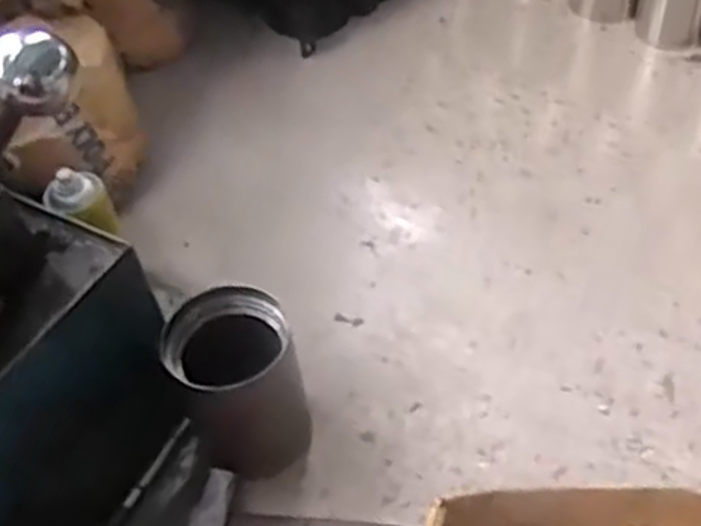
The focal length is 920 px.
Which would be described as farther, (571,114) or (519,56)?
(519,56)

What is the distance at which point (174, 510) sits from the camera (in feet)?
3.078

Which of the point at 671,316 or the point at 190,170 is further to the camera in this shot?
the point at 190,170

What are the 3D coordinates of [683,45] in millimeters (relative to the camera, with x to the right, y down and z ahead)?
(501, -327, 1341)

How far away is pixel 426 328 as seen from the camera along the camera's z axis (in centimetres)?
105.2

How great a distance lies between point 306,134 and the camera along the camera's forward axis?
126.8cm

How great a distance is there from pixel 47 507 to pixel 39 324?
223 millimetres

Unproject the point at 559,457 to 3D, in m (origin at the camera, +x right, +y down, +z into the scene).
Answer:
(0.217, 0.203, 0.937)

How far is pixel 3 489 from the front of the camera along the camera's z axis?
32.15 inches

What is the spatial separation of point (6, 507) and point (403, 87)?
79.5 cm

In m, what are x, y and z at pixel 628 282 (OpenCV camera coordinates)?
(0.332, 0.023, 1.072)

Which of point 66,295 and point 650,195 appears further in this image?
point 650,195

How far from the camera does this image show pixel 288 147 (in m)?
1.246

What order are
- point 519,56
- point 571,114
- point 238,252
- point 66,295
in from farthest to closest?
point 519,56 > point 571,114 > point 238,252 > point 66,295

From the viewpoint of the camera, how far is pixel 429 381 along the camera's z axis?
1.009 metres

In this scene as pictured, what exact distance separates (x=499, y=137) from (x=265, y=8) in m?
0.476

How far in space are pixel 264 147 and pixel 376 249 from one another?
233 mm

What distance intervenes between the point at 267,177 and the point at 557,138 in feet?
1.316

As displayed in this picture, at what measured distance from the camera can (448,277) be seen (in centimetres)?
109.4

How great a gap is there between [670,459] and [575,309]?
20.2 centimetres

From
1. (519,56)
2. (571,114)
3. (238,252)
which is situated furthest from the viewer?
(519,56)

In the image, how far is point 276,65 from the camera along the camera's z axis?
1.362m

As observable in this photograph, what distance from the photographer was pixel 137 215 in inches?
47.36
